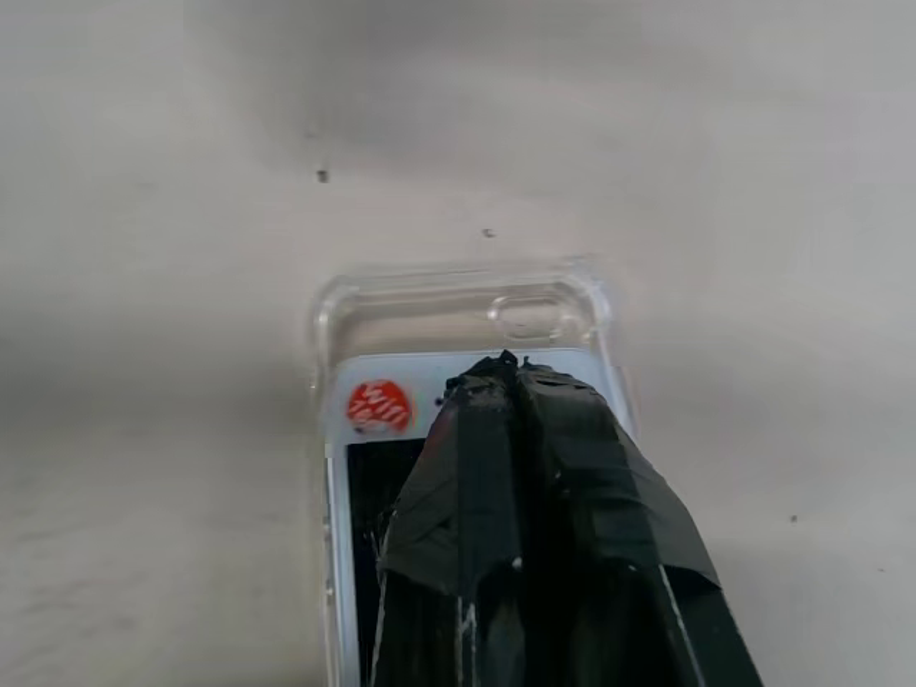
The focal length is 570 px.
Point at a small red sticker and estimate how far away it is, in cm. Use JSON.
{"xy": [379, 404], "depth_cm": 10.1}
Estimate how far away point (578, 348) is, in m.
0.116
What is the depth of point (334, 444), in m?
0.098
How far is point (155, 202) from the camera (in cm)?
10.9
